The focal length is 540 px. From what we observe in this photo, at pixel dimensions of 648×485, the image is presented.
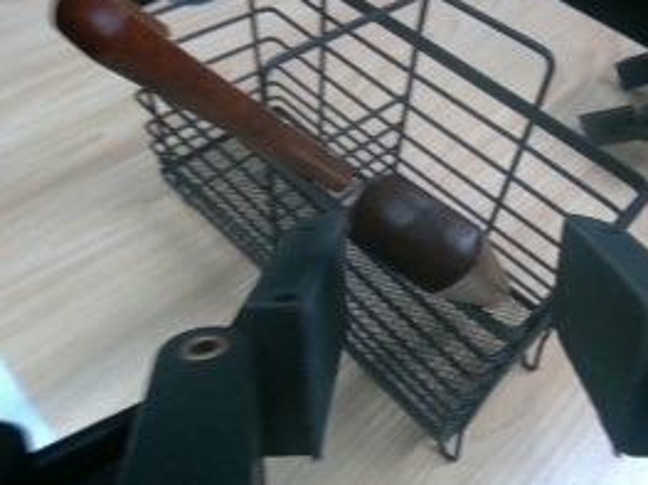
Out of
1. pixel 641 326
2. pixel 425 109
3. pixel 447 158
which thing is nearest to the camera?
pixel 641 326

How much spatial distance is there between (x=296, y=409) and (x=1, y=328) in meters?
0.247

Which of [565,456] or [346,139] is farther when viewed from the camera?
[346,139]

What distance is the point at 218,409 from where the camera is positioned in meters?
0.062

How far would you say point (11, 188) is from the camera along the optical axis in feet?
1.077

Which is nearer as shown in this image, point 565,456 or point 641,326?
point 641,326

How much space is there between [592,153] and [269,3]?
1.127 feet

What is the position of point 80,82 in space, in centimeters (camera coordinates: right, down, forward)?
(-16.0, -10.7, 38.3)

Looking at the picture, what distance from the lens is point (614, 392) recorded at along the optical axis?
3.12 inches

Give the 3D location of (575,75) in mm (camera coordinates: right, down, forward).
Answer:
(202, -135, 405)

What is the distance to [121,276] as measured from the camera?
0.294 m

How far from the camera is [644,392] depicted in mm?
73

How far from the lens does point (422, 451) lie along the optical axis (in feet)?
0.784

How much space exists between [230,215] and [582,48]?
0.330 meters

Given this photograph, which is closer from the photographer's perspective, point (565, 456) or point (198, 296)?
point (565, 456)

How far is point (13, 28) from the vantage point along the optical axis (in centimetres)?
41.5

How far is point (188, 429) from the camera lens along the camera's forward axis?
0.195ft

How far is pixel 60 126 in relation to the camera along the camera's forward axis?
35.8 centimetres

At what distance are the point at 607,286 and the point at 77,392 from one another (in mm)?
243

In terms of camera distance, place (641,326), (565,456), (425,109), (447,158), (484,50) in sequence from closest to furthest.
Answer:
(641,326), (565,456), (447,158), (425,109), (484,50)

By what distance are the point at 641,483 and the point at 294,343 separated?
0.234 metres

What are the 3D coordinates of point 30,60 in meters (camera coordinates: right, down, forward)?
(-0.197, -0.124, 0.395)

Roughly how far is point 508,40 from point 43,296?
0.377 m
